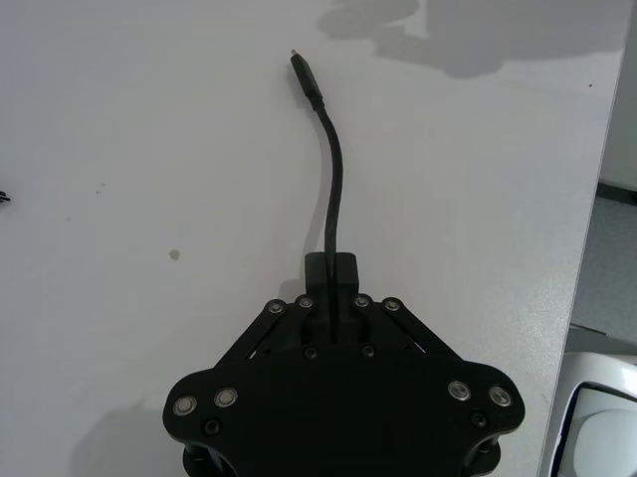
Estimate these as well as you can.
How far into the scene is the spot at (479, 288), counting from the camera? In centimeters, please.
The spot at (479, 288) has a depth from the camera of 17.7 centimetres.
Camera-to-spot at (359, 447) range? In centimeters, please.
The camera depth at the spot at (359, 447) is 8.9 centimetres.
Depth of the spot at (128, 454) from the viewer? In centimeters, please.
The spot at (128, 454) sits 16.3 centimetres from the camera.
Quick one: the spot at (481, 164) nearer the lens than the spot at (610, 305)? True or false?
True
In this image, is the spot at (47, 152) over 50 centimetres away from the camera? True or false?
False
How far off is the spot at (383, 197) from whoever took this picture? In centimeters, please.
The photo places the spot at (383, 197) at a depth of 20.0 centimetres.
